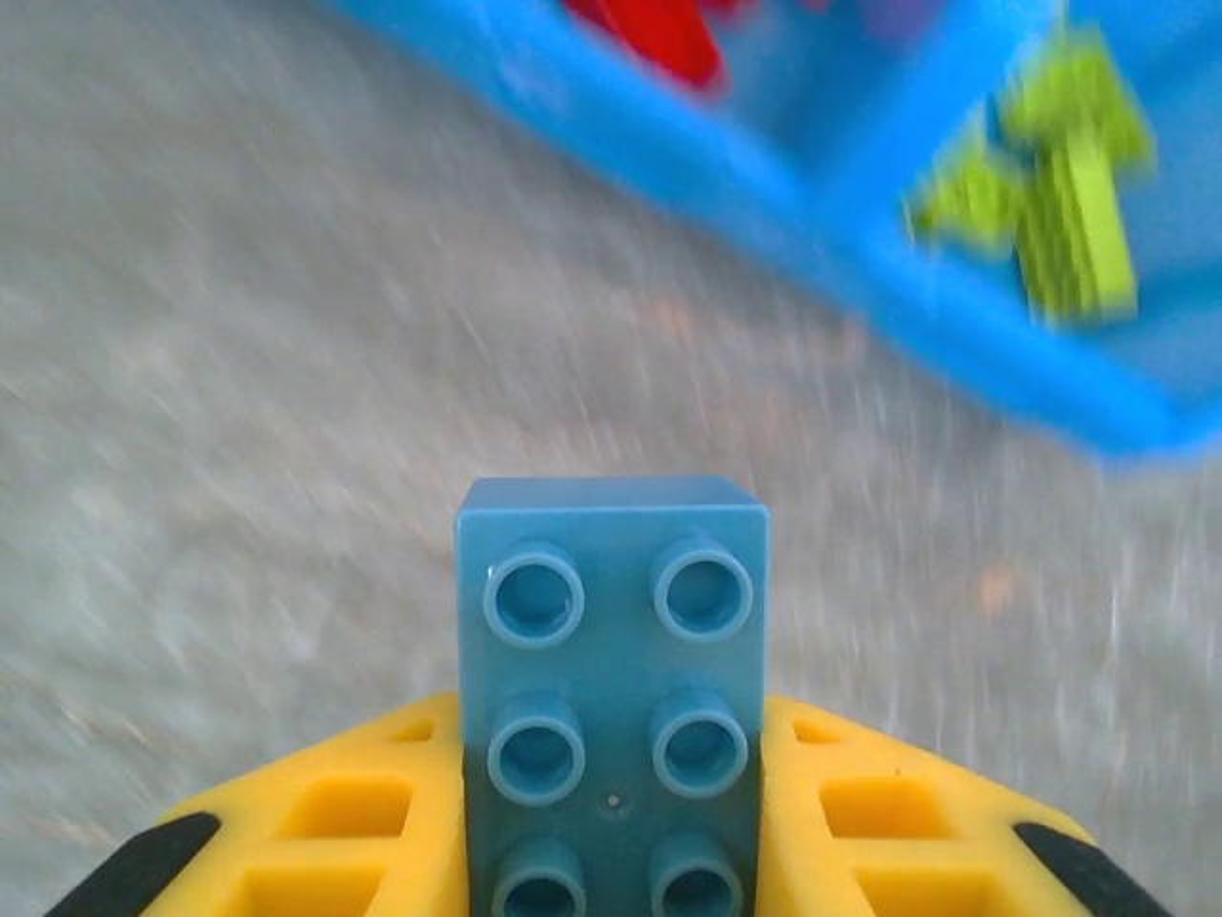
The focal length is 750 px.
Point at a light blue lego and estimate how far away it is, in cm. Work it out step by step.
Location: (613, 593)
Endpoints: (463, 696), (762, 696)
Size in pixels = 762 - 463 = 299 px
Real size ~ 3.0 cm
Depth = focal length * real size / size in pixels = 750 * 3.0 / 299 = 7.5 cm
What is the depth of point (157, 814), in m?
0.202
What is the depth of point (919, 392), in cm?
29.3
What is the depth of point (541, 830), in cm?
7.5
